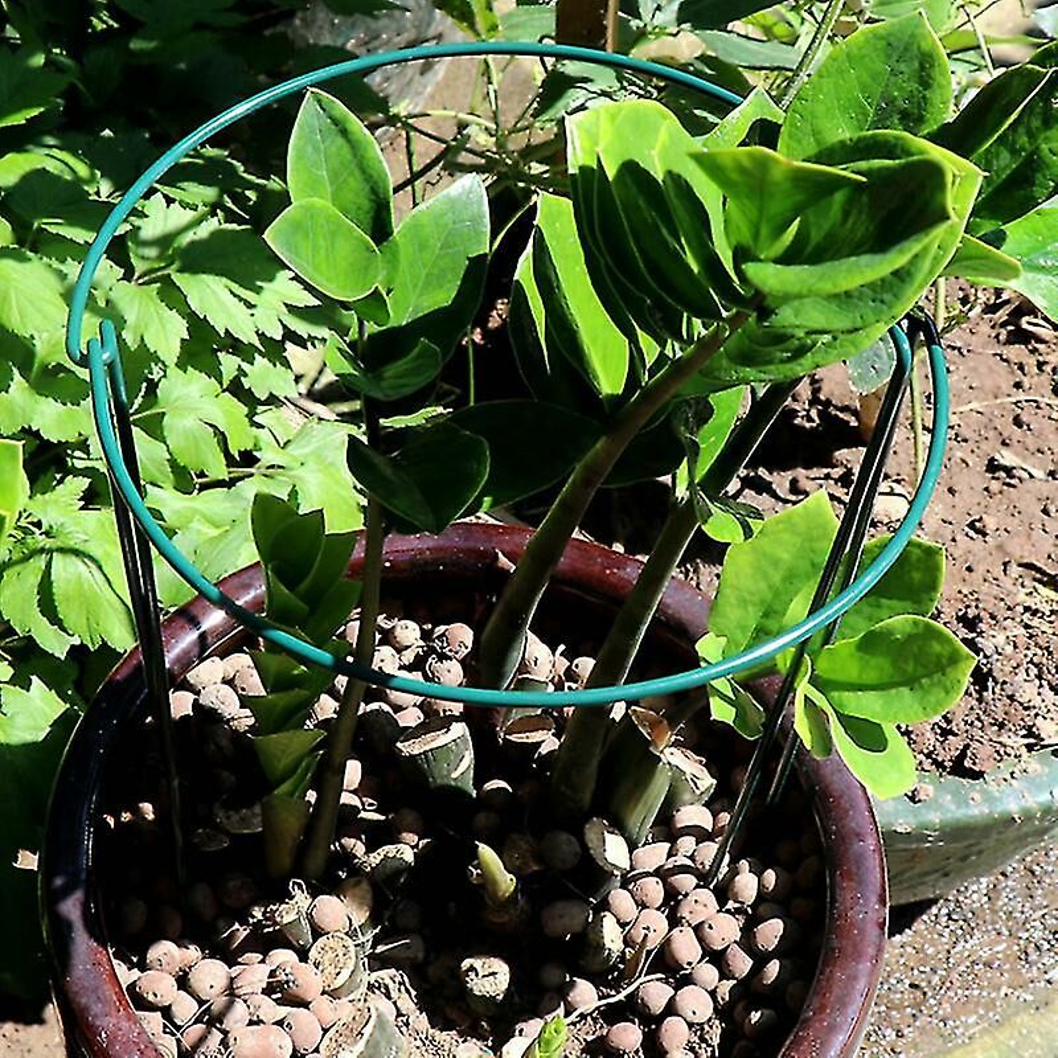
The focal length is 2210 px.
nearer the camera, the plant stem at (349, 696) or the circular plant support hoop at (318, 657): circular plant support hoop
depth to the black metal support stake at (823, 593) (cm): 75.5
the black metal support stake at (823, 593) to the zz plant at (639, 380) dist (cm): 9.7
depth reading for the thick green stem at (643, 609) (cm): 78.5
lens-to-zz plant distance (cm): 73.6
